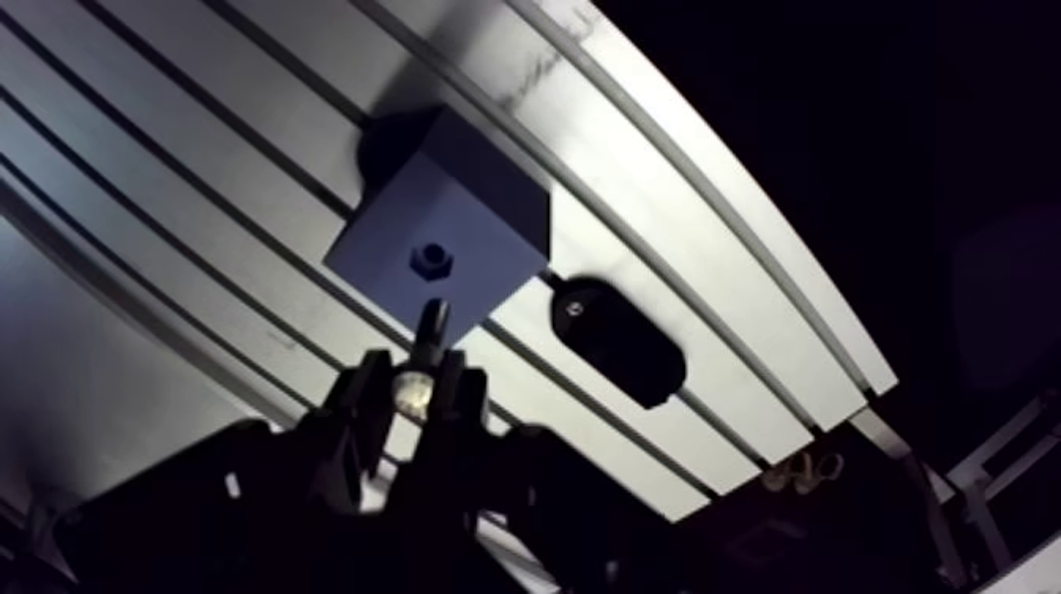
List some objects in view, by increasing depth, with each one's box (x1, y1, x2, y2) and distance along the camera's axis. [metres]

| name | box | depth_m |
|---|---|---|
| gray box | [325, 107, 551, 346] | 0.251 |
| black oval object | [551, 276, 687, 409] | 0.348 |

